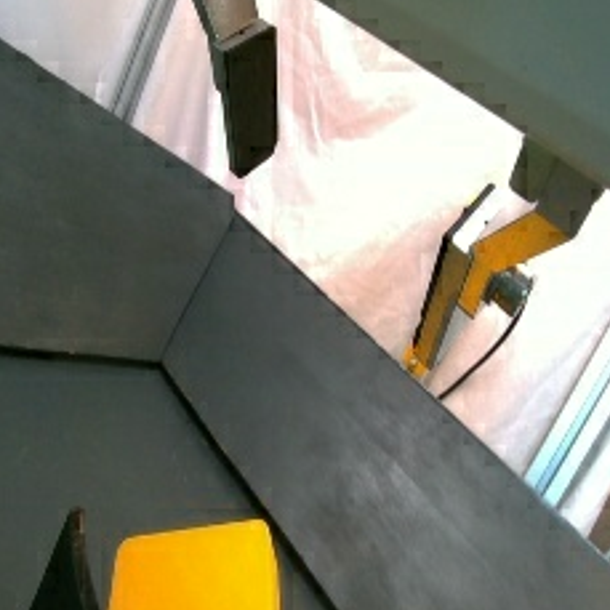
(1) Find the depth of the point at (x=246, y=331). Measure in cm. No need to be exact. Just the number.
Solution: 50
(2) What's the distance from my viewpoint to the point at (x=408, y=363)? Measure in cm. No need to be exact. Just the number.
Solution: 53
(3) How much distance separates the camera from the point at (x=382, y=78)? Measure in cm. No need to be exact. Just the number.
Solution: 69
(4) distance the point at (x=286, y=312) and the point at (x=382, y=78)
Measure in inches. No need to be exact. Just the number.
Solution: 14
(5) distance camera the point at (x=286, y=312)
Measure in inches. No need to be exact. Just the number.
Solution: 21
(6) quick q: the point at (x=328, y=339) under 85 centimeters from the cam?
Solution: Yes.
